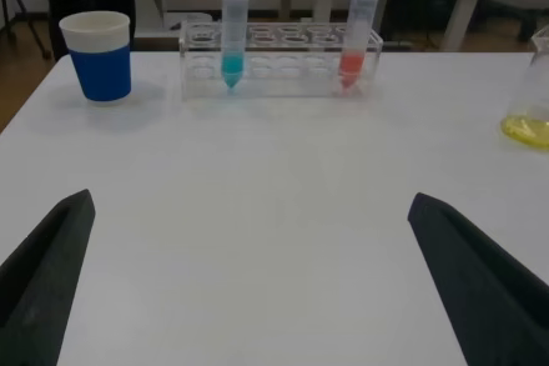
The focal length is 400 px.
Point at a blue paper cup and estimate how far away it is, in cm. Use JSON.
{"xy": [106, 78], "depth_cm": 46.7}
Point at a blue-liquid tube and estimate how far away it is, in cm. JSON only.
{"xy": [231, 58], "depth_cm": 48.2}
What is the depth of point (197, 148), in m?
0.424
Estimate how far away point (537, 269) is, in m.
0.306
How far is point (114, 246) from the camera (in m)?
0.319
